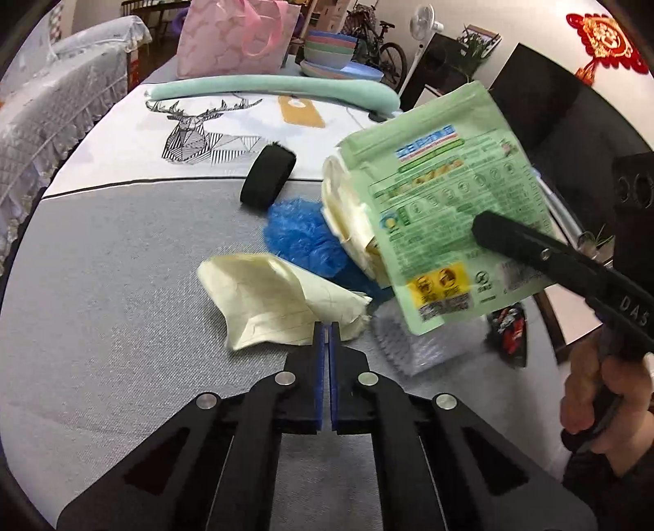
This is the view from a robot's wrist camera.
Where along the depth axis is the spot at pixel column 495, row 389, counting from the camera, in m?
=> 0.167
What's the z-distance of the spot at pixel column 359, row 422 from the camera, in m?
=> 0.065
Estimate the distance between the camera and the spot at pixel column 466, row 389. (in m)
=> 0.160
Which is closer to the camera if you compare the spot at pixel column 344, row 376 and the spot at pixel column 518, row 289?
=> spot at pixel column 344, row 376
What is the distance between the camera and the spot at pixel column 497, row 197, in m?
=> 0.102
